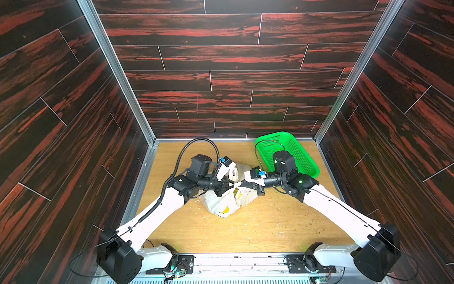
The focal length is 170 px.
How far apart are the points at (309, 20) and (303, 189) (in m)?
0.694
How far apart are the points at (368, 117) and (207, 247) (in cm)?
96.6
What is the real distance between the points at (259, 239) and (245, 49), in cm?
88.7
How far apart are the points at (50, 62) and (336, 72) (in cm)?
117.9
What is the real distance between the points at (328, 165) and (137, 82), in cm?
125.2
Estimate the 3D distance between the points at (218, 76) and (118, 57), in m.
0.489
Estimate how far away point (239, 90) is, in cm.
95.4
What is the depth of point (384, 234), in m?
0.439
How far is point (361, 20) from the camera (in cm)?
72.6
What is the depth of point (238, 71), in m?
0.874
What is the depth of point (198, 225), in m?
0.865
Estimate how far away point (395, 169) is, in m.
0.682
